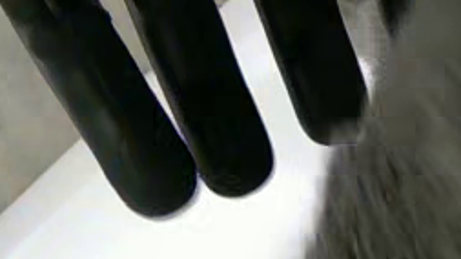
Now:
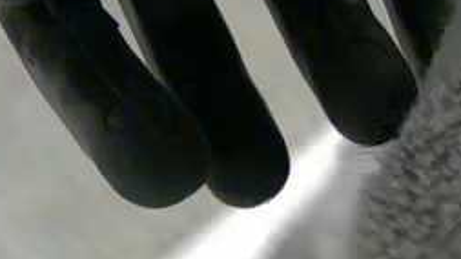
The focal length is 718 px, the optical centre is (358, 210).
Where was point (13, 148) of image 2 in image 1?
out of view
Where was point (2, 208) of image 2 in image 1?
out of view
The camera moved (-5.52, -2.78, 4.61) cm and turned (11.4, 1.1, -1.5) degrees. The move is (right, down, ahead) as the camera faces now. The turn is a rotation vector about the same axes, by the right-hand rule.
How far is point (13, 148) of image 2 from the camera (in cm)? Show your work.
Same point in image 1: out of view, so can't triangulate
Estimated depth: about 55.8 cm
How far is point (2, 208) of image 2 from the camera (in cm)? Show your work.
Same point in image 1: out of view, so can't triangulate
Estimated depth: about 56.5 cm
